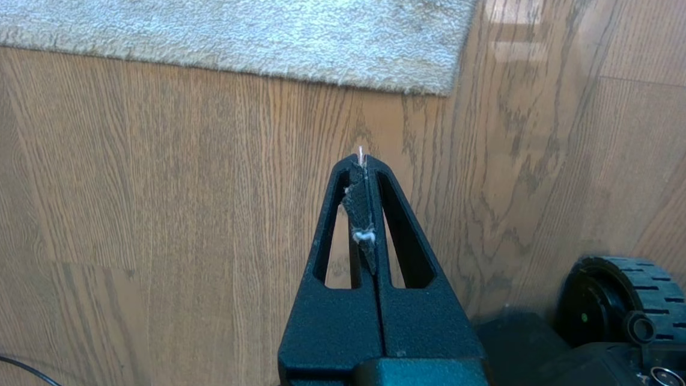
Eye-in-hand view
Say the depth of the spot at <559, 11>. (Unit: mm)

That's 397 millimeters.

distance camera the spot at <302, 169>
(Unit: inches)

Looks like 18.3 inches.

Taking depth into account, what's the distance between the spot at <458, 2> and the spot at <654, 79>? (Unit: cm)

Approximately 23.6 centimeters.

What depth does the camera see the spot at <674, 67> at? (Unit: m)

The camera is 0.421 meters from the spot at <674, 67>.

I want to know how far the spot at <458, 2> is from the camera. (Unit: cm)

Its depth is about 37.5 centimeters.

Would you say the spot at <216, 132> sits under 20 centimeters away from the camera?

No.

